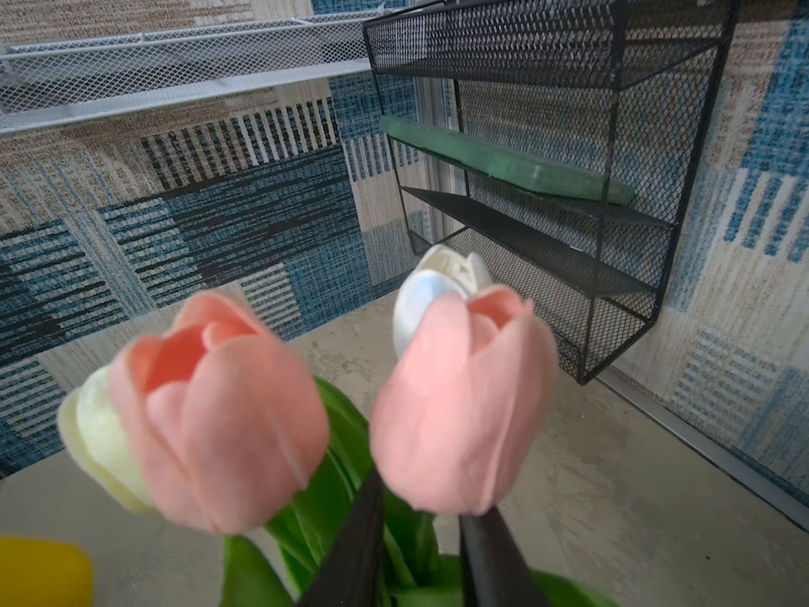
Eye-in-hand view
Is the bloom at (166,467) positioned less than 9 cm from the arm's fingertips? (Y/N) Y
